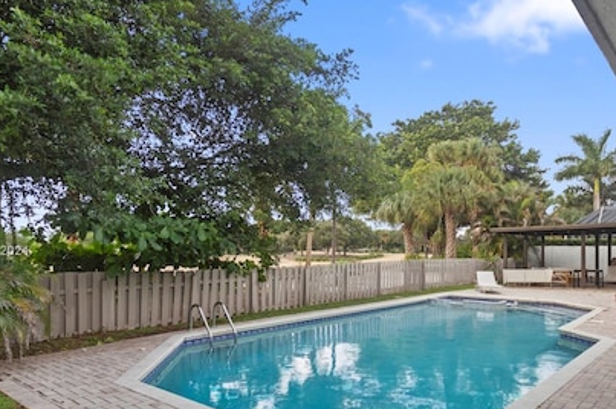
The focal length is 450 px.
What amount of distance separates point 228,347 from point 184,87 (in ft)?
17.3

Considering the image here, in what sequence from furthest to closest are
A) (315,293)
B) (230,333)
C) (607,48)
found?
(315,293)
(230,333)
(607,48)

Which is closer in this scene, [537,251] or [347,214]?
[347,214]

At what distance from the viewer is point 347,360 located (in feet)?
26.7

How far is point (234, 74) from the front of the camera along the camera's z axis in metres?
8.86

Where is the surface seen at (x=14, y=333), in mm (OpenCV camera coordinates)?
(-3682, 1638, 5641)

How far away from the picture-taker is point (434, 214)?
2473 centimetres

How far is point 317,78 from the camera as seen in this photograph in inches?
450

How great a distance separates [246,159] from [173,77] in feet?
10.2

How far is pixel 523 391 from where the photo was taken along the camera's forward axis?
6411 millimetres

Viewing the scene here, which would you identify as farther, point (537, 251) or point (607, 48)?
point (537, 251)

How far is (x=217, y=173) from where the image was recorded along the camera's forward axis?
398 inches

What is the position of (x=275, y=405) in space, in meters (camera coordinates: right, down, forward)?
(-0.45, 2.82, 6.07)

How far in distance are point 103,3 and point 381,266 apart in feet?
37.5

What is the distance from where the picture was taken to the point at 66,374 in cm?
584

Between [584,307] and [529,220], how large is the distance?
1382 cm

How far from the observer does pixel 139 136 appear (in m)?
8.39

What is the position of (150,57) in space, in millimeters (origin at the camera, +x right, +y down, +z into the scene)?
(-2635, -2438, 7978)

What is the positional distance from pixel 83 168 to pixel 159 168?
3.09 meters

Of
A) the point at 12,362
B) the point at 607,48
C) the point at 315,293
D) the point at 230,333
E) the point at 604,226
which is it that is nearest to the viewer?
the point at 607,48

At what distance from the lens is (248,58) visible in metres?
9.54

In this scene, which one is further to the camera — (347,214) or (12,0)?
(347,214)

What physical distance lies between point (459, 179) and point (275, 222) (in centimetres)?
1491
